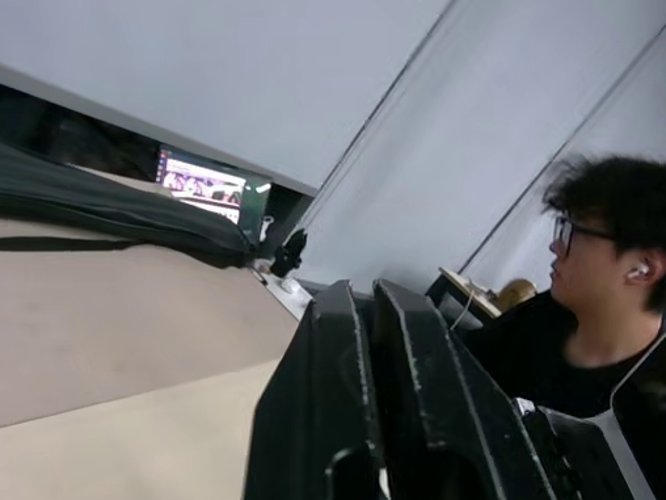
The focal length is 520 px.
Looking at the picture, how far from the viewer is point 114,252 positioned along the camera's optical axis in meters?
0.558

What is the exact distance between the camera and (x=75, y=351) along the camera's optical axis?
0.386m

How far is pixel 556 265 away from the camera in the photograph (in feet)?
2.681

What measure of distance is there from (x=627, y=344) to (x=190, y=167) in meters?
0.763

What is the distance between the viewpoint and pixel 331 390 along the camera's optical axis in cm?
6.4

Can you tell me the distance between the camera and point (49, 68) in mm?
774

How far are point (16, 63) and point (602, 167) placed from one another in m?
0.867

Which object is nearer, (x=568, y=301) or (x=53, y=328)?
(x=53, y=328)

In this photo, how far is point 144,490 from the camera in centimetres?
31.7

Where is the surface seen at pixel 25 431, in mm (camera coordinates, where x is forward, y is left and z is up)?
(302, 186, -109)

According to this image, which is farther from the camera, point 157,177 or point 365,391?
point 157,177

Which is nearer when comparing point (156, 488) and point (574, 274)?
point (156, 488)

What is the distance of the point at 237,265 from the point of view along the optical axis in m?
0.733

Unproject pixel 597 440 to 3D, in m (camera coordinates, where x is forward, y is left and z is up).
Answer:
(0.174, -0.090, -0.065)

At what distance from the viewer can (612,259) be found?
0.737m

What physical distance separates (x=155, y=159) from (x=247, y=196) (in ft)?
0.697

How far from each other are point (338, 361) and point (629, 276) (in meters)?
0.785
